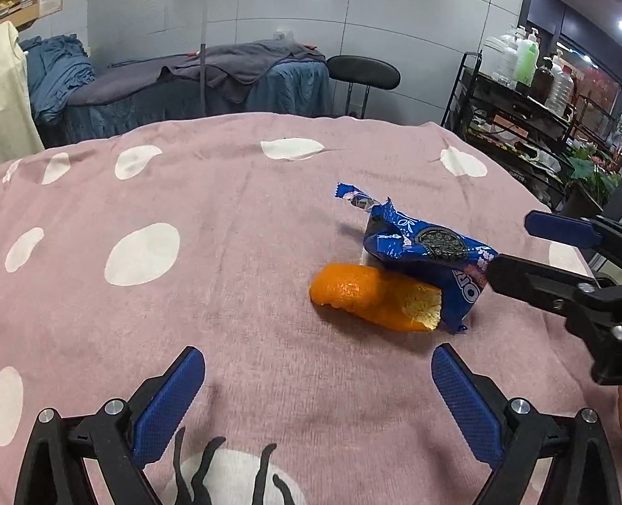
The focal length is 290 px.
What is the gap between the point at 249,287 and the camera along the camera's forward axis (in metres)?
0.171

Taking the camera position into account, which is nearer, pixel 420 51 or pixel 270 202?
pixel 270 202

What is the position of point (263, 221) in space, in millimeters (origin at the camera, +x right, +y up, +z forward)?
(-36, 23, 211)

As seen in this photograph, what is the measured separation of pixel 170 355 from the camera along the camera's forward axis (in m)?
0.135

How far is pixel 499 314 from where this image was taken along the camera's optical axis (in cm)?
18.9

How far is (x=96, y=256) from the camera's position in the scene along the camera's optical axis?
0.190 metres

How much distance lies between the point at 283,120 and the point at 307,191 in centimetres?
17.7

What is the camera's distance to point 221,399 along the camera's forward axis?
12.0 centimetres

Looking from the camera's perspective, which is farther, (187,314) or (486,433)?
(187,314)

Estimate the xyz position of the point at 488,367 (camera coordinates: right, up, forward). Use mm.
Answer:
(127, -82, 163)

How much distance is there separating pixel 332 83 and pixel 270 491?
1.371 meters

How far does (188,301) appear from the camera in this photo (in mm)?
162

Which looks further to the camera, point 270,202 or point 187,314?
point 270,202

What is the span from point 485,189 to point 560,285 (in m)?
0.206

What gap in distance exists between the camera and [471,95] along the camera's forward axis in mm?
620

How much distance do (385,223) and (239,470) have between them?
15.0cm

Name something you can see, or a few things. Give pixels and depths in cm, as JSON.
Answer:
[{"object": "orange peel", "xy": [368, 297], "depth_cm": 15.3}, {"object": "crumpled blue Oreo wrapper", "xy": [428, 253], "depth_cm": 14.6}]

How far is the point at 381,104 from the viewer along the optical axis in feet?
3.870
